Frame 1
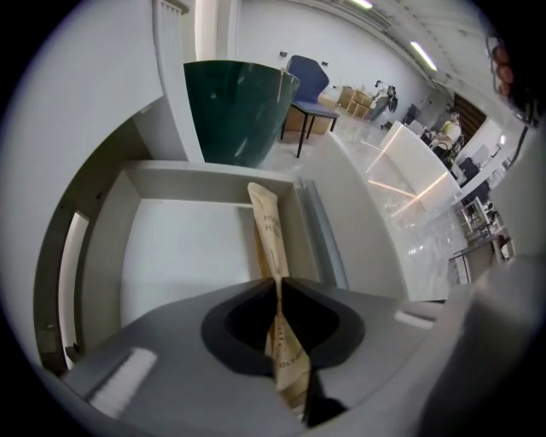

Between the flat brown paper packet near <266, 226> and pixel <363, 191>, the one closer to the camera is pixel <363, 191>.
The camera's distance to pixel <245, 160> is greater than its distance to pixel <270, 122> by 15.5 cm.
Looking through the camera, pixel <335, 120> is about 89.5 cm away.
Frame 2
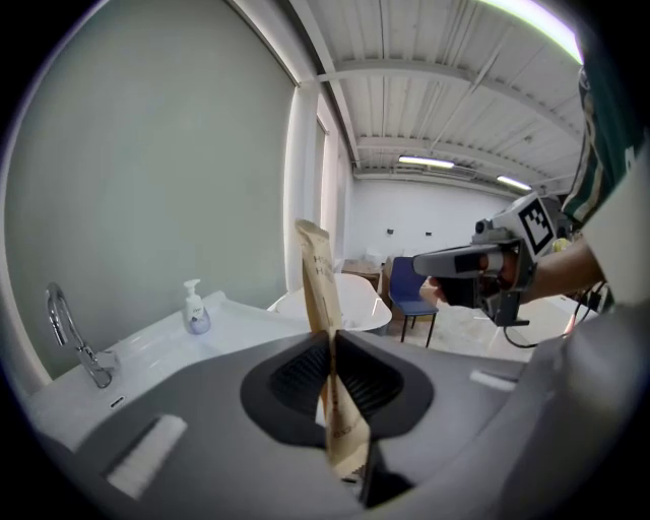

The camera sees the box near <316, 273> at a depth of 12.2 cm.
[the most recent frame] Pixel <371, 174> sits 373.8 cm from the camera.
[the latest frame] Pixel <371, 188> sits 401.1 cm from the camera.
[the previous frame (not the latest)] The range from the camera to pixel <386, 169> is 141.3 cm.
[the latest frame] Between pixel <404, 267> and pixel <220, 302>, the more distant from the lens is pixel <404, 267>.
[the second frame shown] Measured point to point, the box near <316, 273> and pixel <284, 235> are 127.5 cm apart.
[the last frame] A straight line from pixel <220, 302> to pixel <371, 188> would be 443.2 cm long.
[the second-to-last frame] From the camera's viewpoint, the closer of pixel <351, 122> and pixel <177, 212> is pixel <177, 212>.
